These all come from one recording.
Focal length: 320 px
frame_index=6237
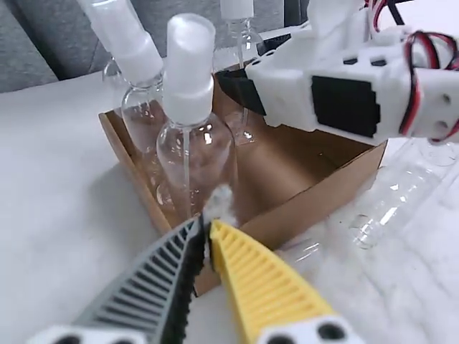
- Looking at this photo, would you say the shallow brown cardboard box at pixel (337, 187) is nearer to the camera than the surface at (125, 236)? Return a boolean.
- True
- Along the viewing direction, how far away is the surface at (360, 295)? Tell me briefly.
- About 206 mm.
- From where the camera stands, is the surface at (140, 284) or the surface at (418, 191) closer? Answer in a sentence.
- That's the surface at (140, 284).
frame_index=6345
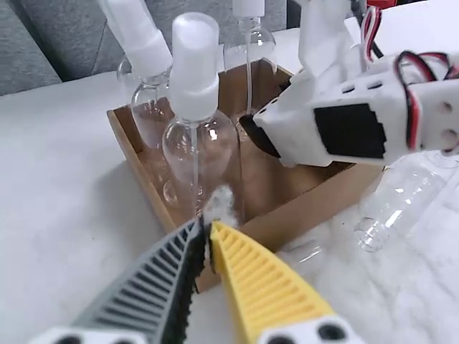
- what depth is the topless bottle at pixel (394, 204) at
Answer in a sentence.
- The camera is 256 mm from the topless bottle at pixel (394, 204).
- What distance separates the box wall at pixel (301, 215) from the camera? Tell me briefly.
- Maybe 236 mm.
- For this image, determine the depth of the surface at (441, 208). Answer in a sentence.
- The depth is 248 mm.
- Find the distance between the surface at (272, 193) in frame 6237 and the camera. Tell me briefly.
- Looks like 278 mm.
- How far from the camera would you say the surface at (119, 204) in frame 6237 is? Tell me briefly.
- Roughly 288 mm from the viewpoint.
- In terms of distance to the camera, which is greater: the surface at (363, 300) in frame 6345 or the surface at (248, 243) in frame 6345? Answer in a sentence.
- The farther one is the surface at (363, 300) in frame 6345.
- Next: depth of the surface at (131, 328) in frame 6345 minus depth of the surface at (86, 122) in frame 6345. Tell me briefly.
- Estimated -341 mm.
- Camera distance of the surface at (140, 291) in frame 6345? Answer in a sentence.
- That's 92 mm.
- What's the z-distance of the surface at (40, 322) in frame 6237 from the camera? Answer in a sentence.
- The depth is 211 mm.
